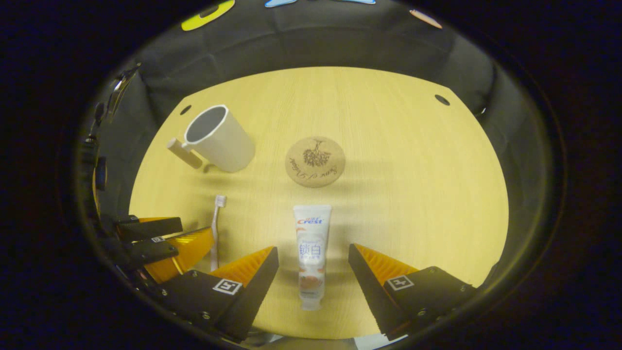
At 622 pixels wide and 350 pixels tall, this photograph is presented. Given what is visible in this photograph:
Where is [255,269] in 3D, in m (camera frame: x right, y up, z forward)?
(-0.044, -0.081, 0.098)

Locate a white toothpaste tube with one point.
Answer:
(311,253)

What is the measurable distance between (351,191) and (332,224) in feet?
0.188

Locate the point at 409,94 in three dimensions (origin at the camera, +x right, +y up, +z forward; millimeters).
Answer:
(261, 255, 293)

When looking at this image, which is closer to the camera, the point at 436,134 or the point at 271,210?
the point at 271,210

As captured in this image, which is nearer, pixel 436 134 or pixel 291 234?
pixel 291 234

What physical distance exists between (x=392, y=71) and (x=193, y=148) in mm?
612

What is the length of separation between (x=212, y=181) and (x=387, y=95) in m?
0.430

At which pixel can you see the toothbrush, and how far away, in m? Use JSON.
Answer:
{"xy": [215, 228], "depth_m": 0.198}

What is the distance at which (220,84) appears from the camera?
1.331ft

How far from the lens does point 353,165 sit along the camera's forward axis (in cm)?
22.6

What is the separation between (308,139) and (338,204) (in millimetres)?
129

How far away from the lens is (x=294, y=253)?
184mm

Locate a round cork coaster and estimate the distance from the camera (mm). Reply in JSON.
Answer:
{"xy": [315, 161], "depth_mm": 231}

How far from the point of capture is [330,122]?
0.865ft

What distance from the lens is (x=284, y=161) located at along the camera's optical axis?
23.9 cm

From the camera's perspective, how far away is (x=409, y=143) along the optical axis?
232 mm

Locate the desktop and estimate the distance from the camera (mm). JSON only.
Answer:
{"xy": [413, 184], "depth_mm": 203}

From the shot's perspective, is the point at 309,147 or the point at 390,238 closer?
the point at 390,238

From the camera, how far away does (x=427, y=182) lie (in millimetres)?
201

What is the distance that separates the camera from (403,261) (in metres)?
0.160
